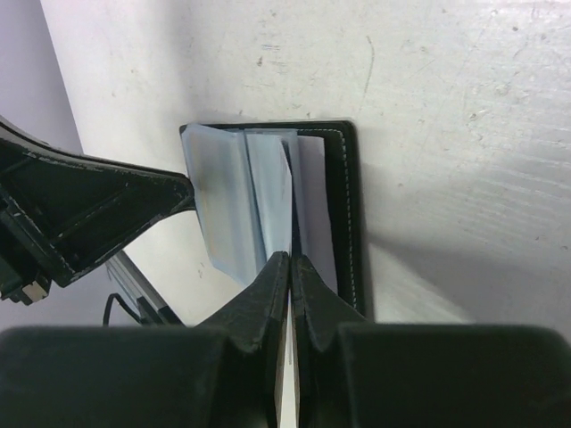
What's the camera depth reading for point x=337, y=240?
165mm

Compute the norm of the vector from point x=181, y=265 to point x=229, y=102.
208mm

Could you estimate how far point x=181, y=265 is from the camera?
373mm

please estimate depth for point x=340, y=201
158mm

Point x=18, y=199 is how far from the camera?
186mm

